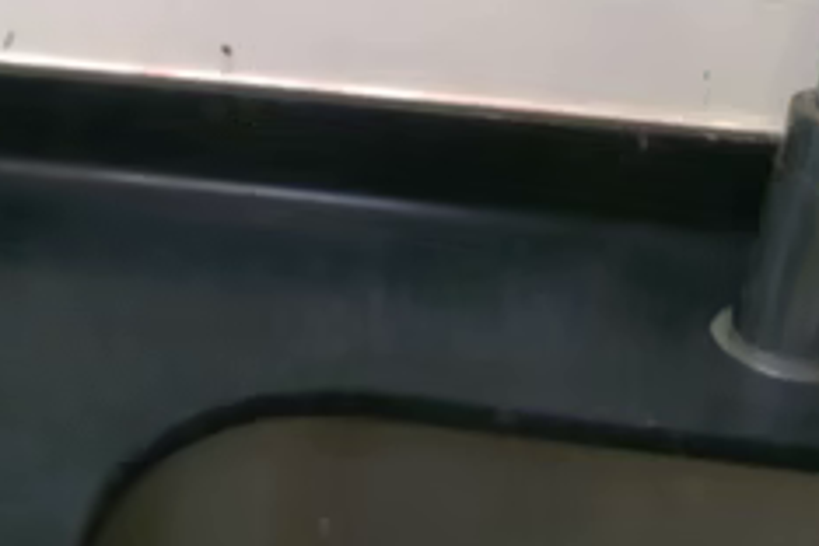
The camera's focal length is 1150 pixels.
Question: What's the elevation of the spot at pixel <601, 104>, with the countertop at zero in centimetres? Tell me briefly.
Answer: Its height is 5.0cm.

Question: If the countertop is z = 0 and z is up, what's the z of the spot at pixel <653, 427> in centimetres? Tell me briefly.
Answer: It's 0.0cm up.

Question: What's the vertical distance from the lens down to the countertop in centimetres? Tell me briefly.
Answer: The camera is at 24.2cm.

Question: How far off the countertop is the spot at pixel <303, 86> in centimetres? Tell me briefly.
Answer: It's 4.8cm up.

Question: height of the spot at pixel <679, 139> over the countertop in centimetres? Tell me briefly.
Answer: Its height is 4.3cm.

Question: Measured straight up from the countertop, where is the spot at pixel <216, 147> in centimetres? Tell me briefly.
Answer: It's 1.9cm up.

